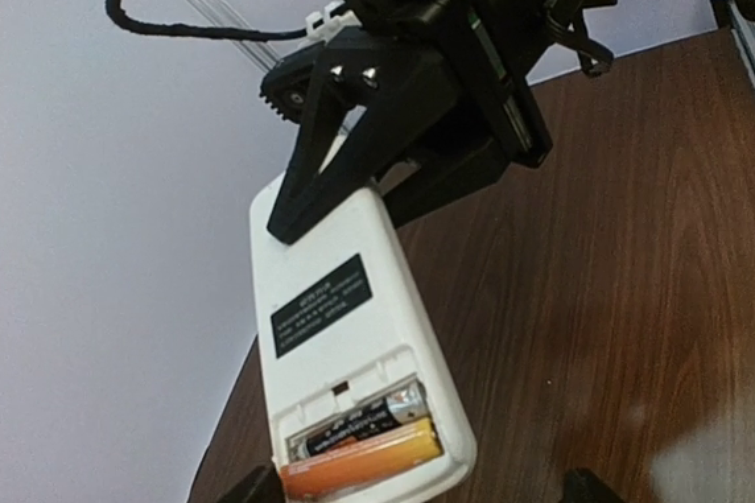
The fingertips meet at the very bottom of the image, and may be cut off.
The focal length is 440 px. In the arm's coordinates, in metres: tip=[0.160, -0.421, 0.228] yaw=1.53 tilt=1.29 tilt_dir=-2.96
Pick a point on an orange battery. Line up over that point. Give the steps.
Orange battery: at (392, 453)
Where the gripper would land: (421, 492)
Offset right in the image ≈ 0.000 m
Offset up in the image ≈ 0.007 m
Image right, in the arm's axes = (cos(yaw), sin(yaw)) = (cos(1.53), sin(1.53)) = (0.041, 0.999)
Image up, in the arm's axes = (-sin(yaw), cos(yaw)) = (-0.999, 0.041)
Move = offset right * image right + offset up * image up = 0.000 * (0.041, 0.999) + 0.007 * (-0.999, 0.041) = (-0.007, 0.000) m
Goal = tip + move = (0.160, -0.421) + (-0.007, 0.000) = (0.153, -0.421) m
Length of the move = sqrt((-0.007)^2 + 0.000^2) = 0.007 m
Lined up before the move (within 0.02 m)? 0.007 < 0.02, so yes
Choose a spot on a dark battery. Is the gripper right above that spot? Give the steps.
Dark battery: at (400, 407)
Where the gripper would land: (421, 492)
Offset right in the image ≈ 0.002 m
Offset up in the image ≈ 0.018 m
Image right, in the arm's axes = (cos(yaw), sin(yaw)) = (cos(1.53), sin(1.53)) = (0.041, 0.999)
Image up, in the arm's axes = (-sin(yaw), cos(yaw)) = (-0.999, 0.041)
Move = offset right * image right + offset up * image up = 0.002 * (0.041, 0.999) + 0.018 * (-0.999, 0.041) = (-0.018, 0.003) m
Goal = tip + move = (0.160, -0.421) + (-0.018, 0.003) = (0.142, -0.418) m
Length of the move = sqrt((-0.018)^2 + 0.003^2) = 0.018 m
Lined up (within 0.02 m)? 0.018 < 0.02, so yes
